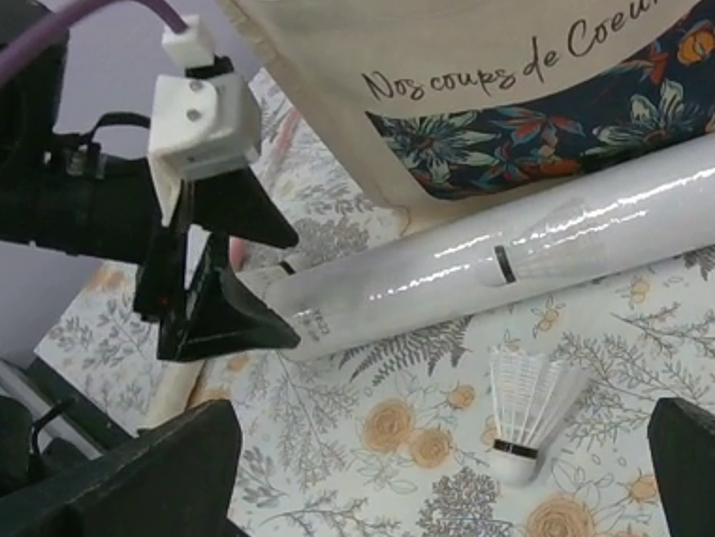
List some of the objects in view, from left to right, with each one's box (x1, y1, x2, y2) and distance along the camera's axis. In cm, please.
- white shuttlecock: [476, 198, 602, 286], 45.4 cm
- white shuttlecock: [489, 347, 587, 484], 41.9 cm

